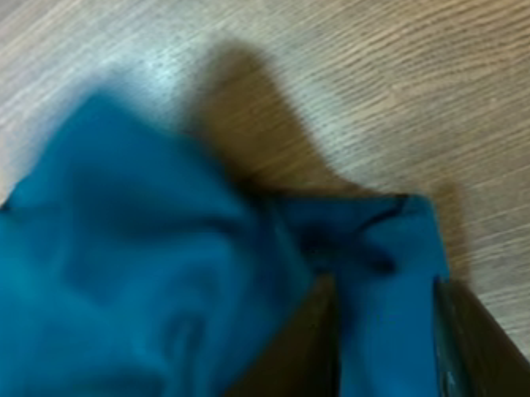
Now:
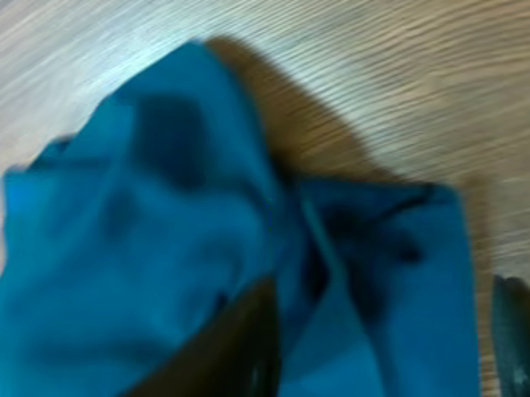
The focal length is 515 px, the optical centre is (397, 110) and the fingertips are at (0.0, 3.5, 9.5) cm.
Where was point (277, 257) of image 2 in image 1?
[251, 279]
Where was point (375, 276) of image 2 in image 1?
[349, 291]
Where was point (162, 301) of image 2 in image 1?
[139, 330]
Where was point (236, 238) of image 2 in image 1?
[207, 267]
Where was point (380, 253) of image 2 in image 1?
[354, 269]
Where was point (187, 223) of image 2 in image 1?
[156, 257]
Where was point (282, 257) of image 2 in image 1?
[256, 279]
